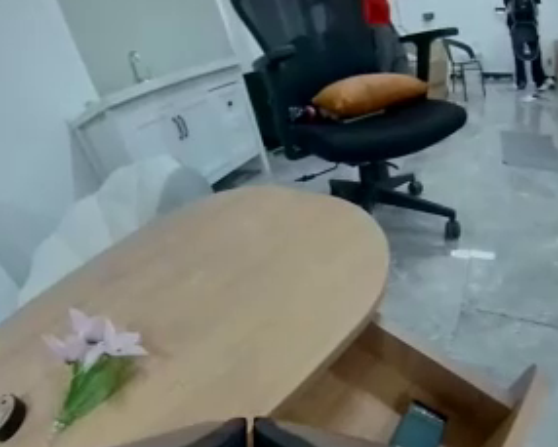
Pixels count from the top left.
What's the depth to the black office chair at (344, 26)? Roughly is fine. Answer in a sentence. The black office chair at (344, 26) lies at roughly 106 centimeters from the camera.
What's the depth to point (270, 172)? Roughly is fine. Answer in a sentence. Point (270, 172) lies at roughly 209 centimeters from the camera.
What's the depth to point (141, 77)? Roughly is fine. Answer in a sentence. Point (141, 77) lies at roughly 164 centimeters from the camera.
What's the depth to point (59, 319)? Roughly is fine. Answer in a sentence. Point (59, 319) lies at roughly 36 centimeters from the camera.
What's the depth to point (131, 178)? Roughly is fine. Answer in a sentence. Point (131, 178) lies at roughly 116 centimeters from the camera.
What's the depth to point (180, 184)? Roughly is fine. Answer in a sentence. Point (180, 184) lies at roughly 98 centimeters from the camera.
